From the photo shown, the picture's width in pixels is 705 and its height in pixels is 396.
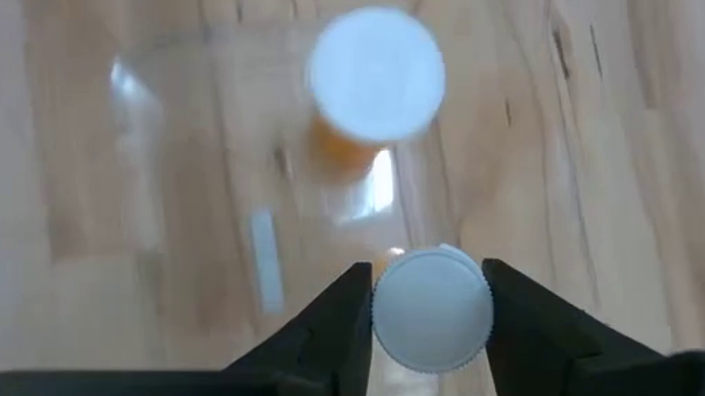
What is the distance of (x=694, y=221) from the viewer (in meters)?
0.248

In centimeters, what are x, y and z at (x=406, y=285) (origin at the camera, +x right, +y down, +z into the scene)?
(1.2, 1.9, 9.4)

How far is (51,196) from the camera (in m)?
0.197

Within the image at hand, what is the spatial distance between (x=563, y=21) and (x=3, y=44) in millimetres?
279

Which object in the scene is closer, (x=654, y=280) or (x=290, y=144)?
(x=290, y=144)

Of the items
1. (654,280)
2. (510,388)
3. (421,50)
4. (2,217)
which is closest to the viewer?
(510,388)

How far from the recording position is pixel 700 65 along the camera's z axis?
10.19 inches

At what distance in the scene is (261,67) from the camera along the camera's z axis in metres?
0.217

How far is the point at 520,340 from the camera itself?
0.076 meters

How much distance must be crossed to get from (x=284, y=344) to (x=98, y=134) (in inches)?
7.01

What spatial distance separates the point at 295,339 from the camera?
6.8cm

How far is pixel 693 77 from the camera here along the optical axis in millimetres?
257

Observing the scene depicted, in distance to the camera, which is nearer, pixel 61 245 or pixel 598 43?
pixel 61 245

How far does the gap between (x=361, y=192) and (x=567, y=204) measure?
11.3 centimetres

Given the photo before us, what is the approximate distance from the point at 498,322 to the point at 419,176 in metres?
0.143

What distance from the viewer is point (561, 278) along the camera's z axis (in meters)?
0.232

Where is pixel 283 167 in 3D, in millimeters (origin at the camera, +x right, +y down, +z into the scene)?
(-33, -14, 214)

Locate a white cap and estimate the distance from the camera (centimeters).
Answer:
[432,308], 9.3 centimeters
